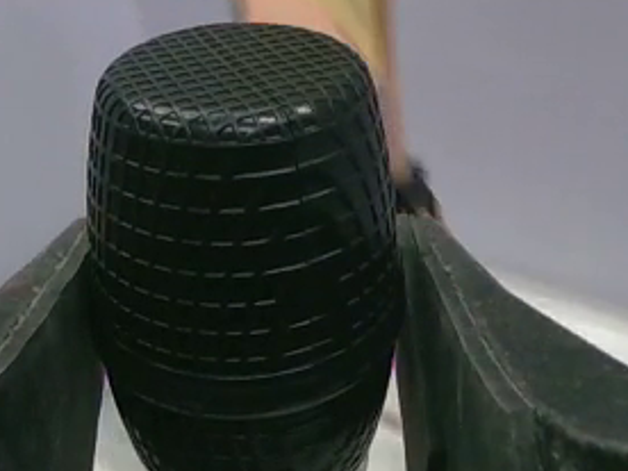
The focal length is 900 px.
Q: From this vantage point, how far off is the point at [296, 10]?
A: around 379 millimeters
Q: Estimate the distance that separates the point at [274, 406] and the point at [592, 294].
A: around 769 millimeters
Q: Check which of the point at [346, 433] and the point at [494, 71] is farther from the camera.
A: the point at [494, 71]
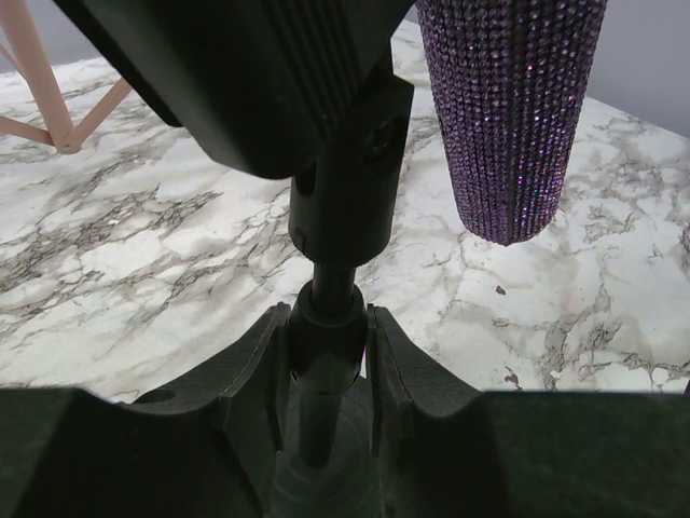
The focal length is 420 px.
Q: From this vantage point, how far off is the point at [194, 377]?
A: around 85 millimeters
Q: Estimate the distance that separates the point at [194, 377] and the point at [569, 76].
A: around 105 millimeters
Q: Check which of the point at [569, 76] and the point at [507, 303] is farther from the camera.
A: the point at [507, 303]
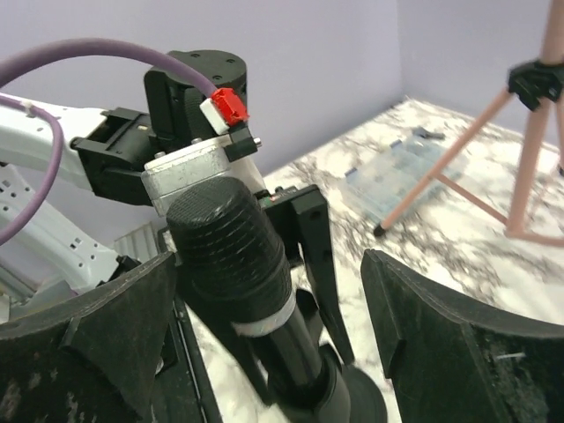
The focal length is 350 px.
Q: From this vantage point, how far off is the point at [284, 235]?
A: around 232 millimeters
Q: Estimate the distance that separates the point at [403, 42] and the point at [483, 223].
A: around 533 millimeters
Q: Check which of the point at [186, 355] and the point at [180, 85] is farther from the camera.
A: the point at [186, 355]
